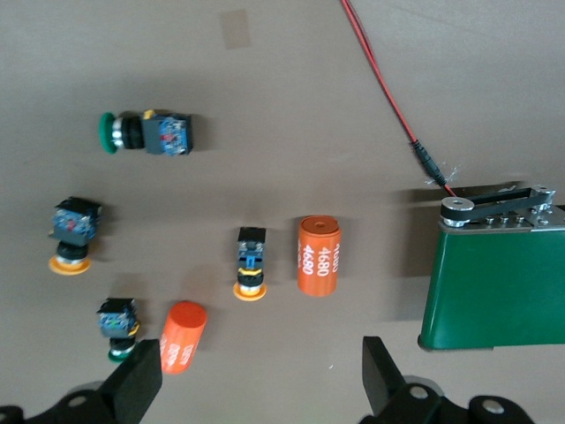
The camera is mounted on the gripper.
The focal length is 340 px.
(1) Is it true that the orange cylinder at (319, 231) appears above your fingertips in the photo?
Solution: yes
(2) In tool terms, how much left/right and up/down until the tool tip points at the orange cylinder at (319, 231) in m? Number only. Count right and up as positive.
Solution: [0.045, 0.029]
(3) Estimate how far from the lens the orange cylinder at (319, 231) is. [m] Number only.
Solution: 0.352
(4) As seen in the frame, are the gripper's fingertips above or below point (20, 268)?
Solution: below
